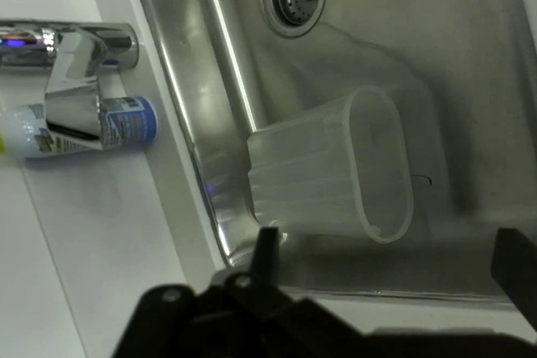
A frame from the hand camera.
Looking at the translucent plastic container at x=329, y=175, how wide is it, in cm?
14.9 cm

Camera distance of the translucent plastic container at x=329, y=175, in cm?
44.8 cm

